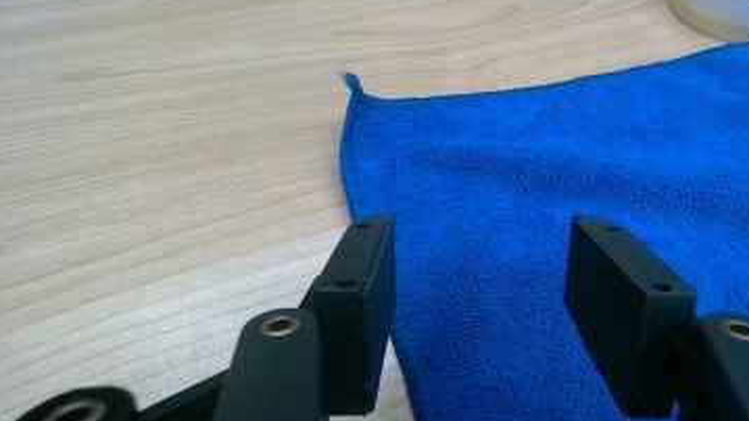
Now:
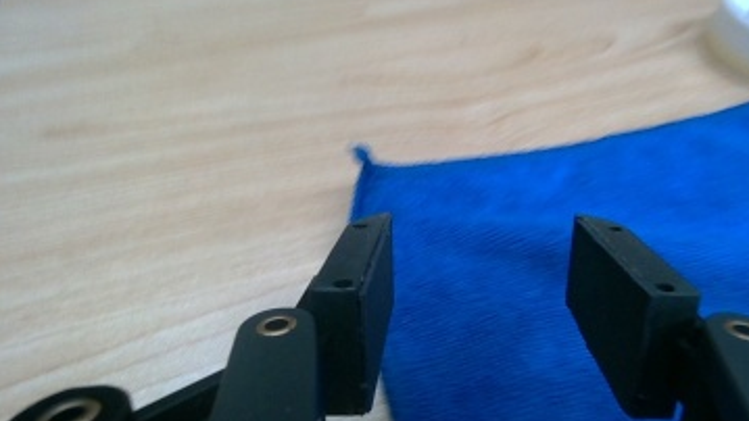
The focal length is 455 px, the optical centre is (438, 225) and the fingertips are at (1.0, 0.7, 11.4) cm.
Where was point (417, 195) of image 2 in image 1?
[405, 124]
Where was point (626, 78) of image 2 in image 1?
[598, 30]
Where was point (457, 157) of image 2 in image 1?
[441, 93]
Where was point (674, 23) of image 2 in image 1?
out of view
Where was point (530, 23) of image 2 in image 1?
out of view
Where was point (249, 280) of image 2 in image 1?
[252, 195]
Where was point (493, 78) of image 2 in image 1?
[475, 30]
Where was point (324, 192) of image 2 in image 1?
[319, 125]
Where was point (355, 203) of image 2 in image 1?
[347, 130]
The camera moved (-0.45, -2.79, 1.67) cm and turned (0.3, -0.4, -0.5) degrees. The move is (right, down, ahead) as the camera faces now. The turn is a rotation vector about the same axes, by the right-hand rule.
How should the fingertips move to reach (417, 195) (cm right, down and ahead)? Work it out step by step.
Match in image 1: (405, 124)
Lens distortion: small
Corrected for the turn = (405, 124) rotated by (-0.3, 0.4, 0.5) degrees = (409, 126)
Parallax in y = 126 − 195 = -69 px
Pixels from centre = 126 − 225 = -99 px
Depth = (focal length × move down − pixels from centre × move ahead) / parallax = (455 × (-2.79) − (-99) × 1.67) / (-69) = (-1269.45 − (-165.33)) / (-69) = -1104.12 / (-69) = 16.0 cm
Right of the camera = (x − centre x) × depth / focal length = (417 − 438) × 16.0 / 455 = -0.7 cm
Down from the camera = (y − centre y) × depth / focal length = (195 − 225) × 16.0 / 455 = -1.1 cm
From the fingertips = (right, down, depth) − fingertips = (-0.7, -1.1, 16.0) − (1.0, 0.7, 11.4) = (-1.7, -1.8, 4.6) cm
Between the fingers? no
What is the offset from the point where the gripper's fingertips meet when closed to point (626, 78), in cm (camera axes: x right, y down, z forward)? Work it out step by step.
Match in image 1: (598, 30)
Lens distortion: small
Corrected for the turn = (598, 30) rotated by (-0.3, 0.4, 0.5) degrees = (603, 34)
Parallax in y = 34 − 78 = -44 px
Pixels from centre = 34 − 225 = -191 px
Depth = (focal length × move down − pixels from centre × move ahead) / parallax = (455 × (-2.79) − (-191) × 1.67) / (-44) = (-1269.45 − (-318.97)) / (-44) = -950.48 / (-44) = 21.6 cm
Right of the camera = (x − centre x) × depth / focal length = (626 − 438) × 21.6 / 455 = 8.9 cm
Down from the camera = (y − centre y) × depth / focal length = (78 − 225) × 21.6 / 455 = -7.0 cm
From the fingertips = (right, down, depth) − fingertips = (8.9, -7.0, 21.6) − (1.0, 0.7, 11.4) = (7.9, -7.7, 10.2) cm
Between the fingers? no
